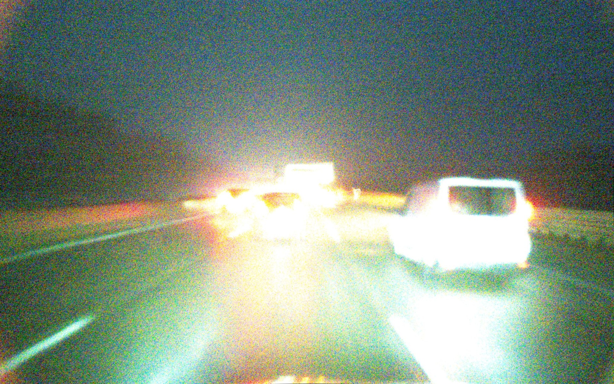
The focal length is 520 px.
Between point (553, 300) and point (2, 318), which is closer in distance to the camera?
point (2, 318)

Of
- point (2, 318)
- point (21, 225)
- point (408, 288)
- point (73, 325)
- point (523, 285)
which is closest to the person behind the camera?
point (73, 325)

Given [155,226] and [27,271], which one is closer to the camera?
[27,271]

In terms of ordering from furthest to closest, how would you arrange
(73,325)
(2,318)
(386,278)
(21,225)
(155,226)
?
(155,226)
(21,225)
(386,278)
(2,318)
(73,325)

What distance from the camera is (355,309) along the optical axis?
6.91m

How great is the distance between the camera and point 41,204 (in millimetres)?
16310

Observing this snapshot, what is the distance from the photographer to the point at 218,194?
2707 centimetres

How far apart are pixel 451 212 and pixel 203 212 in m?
20.4

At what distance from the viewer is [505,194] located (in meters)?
7.62

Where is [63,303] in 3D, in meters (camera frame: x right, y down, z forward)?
(-3.42, 1.50, 7.10)

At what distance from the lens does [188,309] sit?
6851 millimetres

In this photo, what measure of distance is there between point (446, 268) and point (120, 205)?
17.5 metres

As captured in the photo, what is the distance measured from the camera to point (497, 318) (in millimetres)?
7199

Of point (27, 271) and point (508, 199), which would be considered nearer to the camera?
point (508, 199)

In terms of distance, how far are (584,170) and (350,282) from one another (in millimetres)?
4213

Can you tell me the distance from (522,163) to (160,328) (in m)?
5.51

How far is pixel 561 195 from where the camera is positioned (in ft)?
25.4

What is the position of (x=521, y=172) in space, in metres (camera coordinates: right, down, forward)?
(3.17, -0.23, 7.82)

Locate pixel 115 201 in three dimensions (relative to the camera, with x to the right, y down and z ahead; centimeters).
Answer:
(-834, 51, 2194)

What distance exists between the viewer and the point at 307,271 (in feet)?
33.0

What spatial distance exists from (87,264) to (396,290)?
6.67 metres

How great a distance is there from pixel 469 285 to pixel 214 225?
2092cm

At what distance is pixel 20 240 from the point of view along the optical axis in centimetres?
1392
